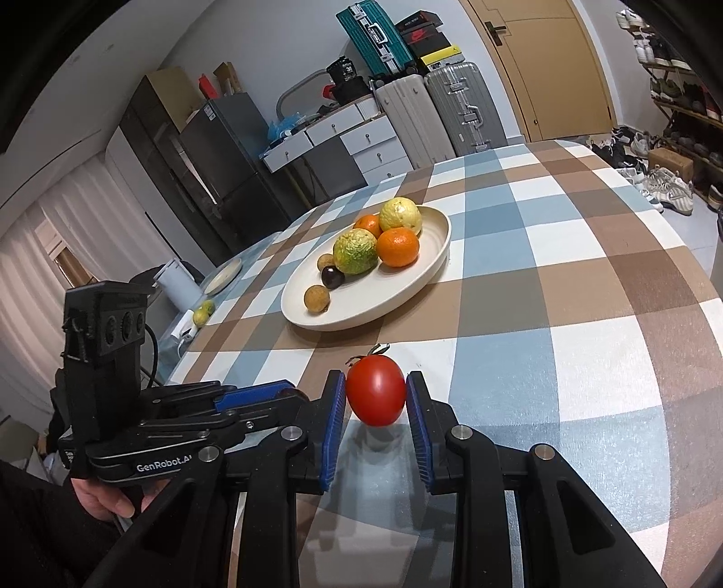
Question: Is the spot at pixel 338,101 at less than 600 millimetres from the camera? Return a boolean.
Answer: False

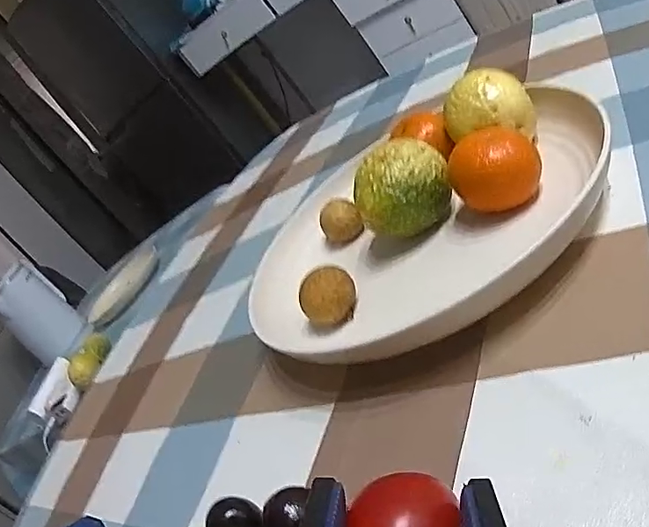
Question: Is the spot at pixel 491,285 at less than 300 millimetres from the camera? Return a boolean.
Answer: True

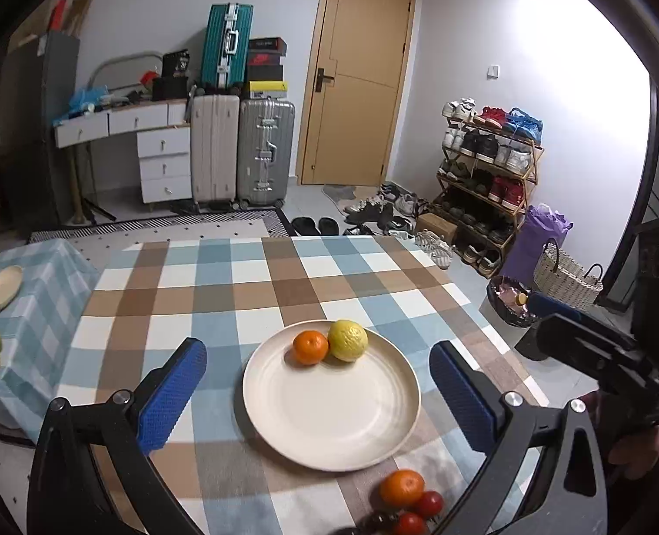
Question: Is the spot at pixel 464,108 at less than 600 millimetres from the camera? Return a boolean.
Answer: False

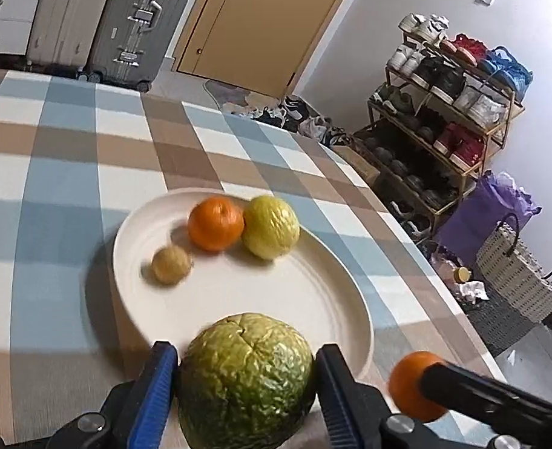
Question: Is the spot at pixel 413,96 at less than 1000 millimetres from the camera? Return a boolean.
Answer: False

